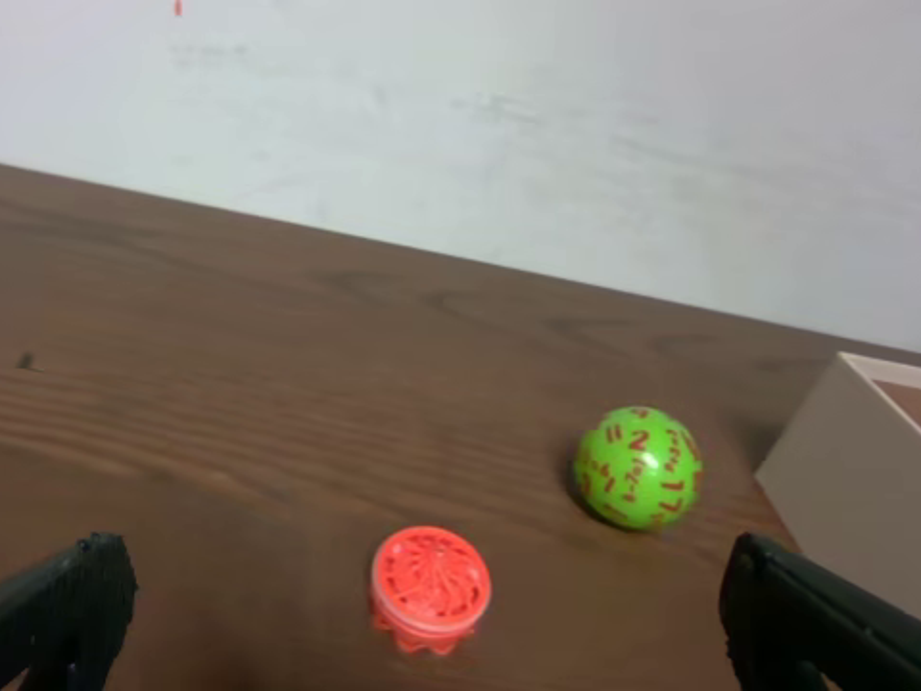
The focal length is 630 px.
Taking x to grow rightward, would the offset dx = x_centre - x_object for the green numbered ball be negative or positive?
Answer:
Negative.
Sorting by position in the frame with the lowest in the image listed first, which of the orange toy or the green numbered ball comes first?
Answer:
The orange toy.
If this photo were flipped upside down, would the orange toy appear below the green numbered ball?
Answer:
No.
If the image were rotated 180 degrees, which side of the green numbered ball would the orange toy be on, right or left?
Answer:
Right.
